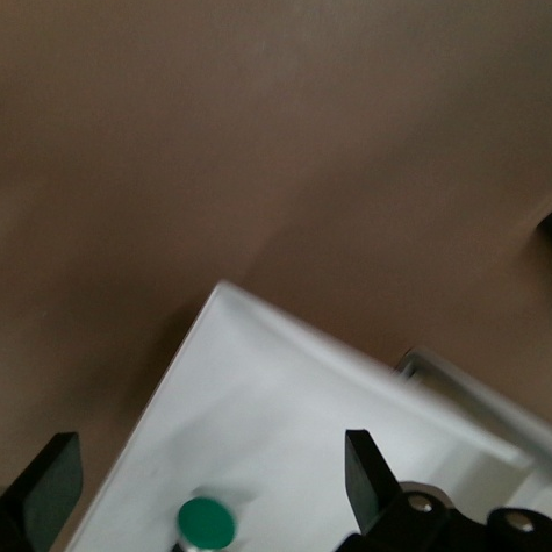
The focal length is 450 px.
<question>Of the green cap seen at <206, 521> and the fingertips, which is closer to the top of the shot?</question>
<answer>the fingertips</answer>
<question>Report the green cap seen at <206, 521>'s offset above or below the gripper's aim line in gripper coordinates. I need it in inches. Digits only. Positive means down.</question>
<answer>4.9</answer>
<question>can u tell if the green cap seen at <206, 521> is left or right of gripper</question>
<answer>left</answer>
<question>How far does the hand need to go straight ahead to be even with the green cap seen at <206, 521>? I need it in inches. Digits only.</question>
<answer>5.0</answer>
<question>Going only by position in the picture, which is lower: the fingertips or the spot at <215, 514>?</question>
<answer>the spot at <215, 514></answer>
